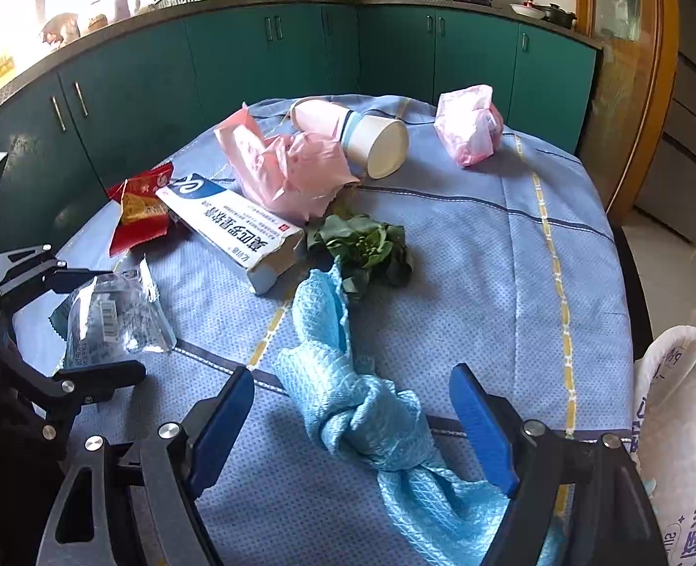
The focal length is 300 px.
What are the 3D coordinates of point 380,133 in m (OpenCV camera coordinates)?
(0.024, -0.113, 0.205)

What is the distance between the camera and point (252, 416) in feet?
0.39

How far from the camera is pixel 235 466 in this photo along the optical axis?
103mm

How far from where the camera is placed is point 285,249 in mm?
162

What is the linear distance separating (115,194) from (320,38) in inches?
51.27

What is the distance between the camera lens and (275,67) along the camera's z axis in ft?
2.85

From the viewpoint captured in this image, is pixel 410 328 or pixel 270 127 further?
pixel 270 127

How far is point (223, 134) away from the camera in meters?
0.20

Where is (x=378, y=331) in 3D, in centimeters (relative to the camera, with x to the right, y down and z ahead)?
(1.5, 2.4, 14.4)

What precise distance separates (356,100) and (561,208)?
326 millimetres

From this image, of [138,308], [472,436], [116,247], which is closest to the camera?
[472,436]

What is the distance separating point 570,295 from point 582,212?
0.11 metres

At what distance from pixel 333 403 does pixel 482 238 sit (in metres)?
0.15

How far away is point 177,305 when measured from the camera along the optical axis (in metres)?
0.16

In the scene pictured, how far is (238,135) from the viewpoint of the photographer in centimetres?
19.9

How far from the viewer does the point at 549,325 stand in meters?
0.14

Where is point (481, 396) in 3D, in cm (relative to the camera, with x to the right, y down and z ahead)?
(4.3, 3.7, 8.4)

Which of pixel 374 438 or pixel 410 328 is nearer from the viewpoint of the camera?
pixel 374 438

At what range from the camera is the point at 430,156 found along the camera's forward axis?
0.875ft

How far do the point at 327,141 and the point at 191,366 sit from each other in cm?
18.1

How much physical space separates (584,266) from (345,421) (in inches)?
7.59

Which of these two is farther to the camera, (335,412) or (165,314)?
(165,314)

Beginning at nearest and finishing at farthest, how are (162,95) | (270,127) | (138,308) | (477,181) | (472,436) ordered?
(472,436) < (138,308) < (477,181) < (270,127) < (162,95)
